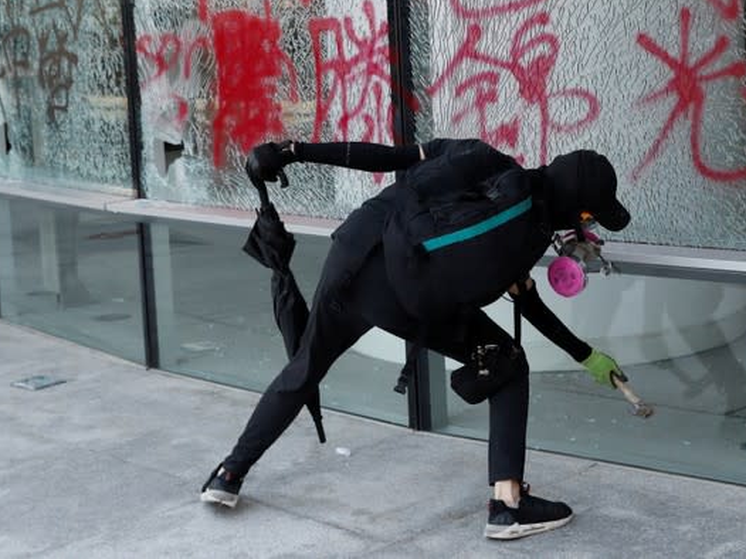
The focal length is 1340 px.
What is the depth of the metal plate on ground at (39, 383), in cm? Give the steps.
Edges: (13, 386), (65, 378)
Physical size ≈ 25.2 cm
Size in the image = sqrt((65 - 13)^2 + (386 - 378)^2) = 53 px
Depth = focal length * physical size / size in the image = 1340 * 25.2 / 53 = 637.1 cm
